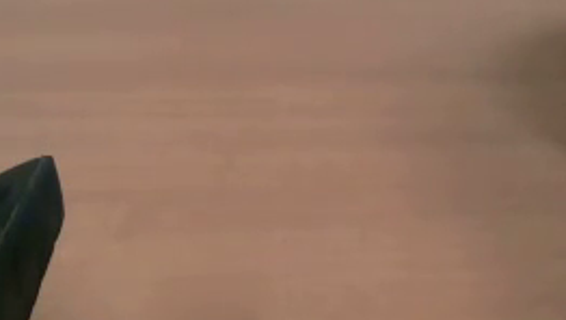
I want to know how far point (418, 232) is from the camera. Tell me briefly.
42.2 cm, roughly.
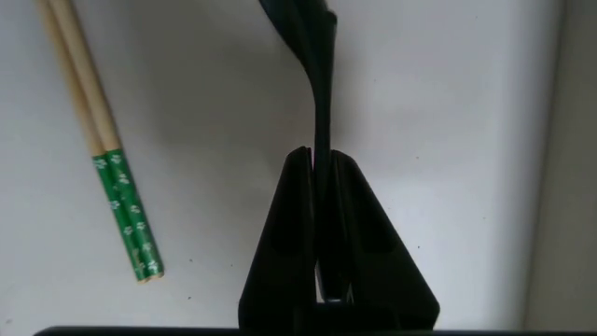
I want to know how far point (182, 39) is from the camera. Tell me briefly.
14.9 cm, roughly.
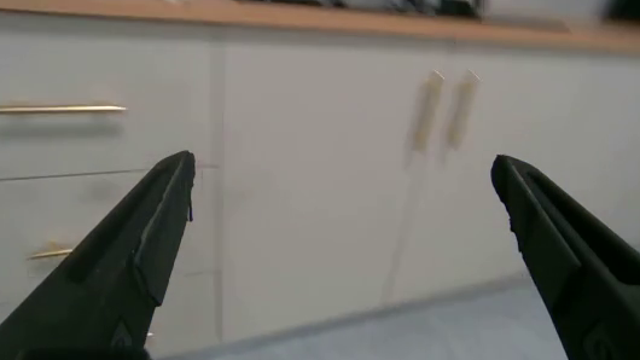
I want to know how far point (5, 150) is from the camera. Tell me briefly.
54.2 cm, roughly.
